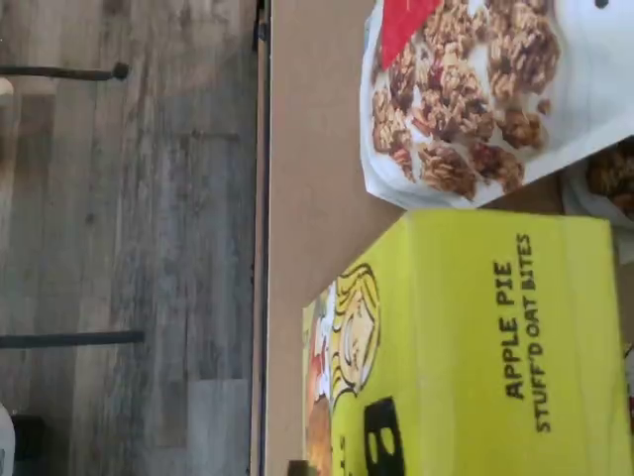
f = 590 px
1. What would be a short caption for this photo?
Oat bites box beside granola packaging
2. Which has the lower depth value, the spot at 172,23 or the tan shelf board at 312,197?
The tan shelf board at 312,197.
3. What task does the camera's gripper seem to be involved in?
Handling packaged food on a shelf
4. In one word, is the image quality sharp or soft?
Soft
